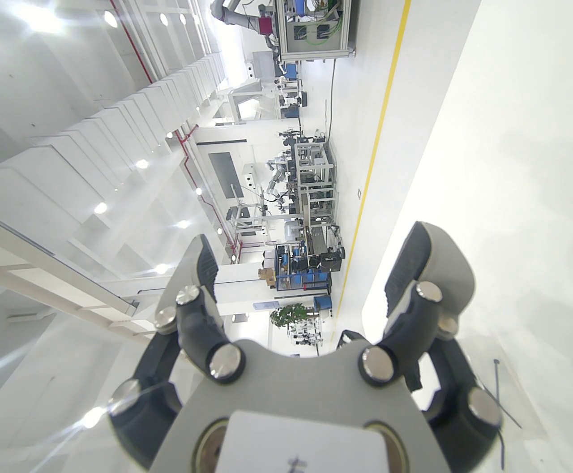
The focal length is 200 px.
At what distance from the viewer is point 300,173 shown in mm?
4495

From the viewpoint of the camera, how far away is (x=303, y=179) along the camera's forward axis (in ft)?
14.984

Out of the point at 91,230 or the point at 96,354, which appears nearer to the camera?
the point at 96,354

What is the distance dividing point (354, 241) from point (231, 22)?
3289mm

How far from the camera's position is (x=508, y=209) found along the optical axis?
0.222 m

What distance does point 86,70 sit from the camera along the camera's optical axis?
20.751 ft

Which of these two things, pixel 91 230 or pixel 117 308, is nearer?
pixel 117 308

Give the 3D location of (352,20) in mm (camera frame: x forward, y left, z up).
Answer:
(2463, -596, 2480)

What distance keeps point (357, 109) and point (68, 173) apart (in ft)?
26.457

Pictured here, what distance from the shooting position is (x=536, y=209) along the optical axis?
0.195 meters

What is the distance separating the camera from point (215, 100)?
9.621 m

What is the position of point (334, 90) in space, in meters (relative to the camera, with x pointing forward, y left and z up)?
(3.910, -0.599, 2.578)

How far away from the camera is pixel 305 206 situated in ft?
15.325

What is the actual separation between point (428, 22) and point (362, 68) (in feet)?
4.255

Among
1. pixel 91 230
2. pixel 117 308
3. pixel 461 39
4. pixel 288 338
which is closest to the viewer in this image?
pixel 461 39

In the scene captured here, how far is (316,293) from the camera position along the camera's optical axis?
622.2 centimetres

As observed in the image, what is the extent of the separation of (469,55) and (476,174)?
0.148 m

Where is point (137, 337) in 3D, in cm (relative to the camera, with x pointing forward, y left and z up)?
(638.0, 533.2, -372.0)

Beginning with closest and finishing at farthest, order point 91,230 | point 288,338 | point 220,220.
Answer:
point 91,230, point 288,338, point 220,220

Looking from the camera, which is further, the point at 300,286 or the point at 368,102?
the point at 300,286

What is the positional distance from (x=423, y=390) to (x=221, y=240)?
34.753 ft

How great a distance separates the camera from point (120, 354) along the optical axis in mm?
5912

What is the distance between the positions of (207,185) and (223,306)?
19.265 ft
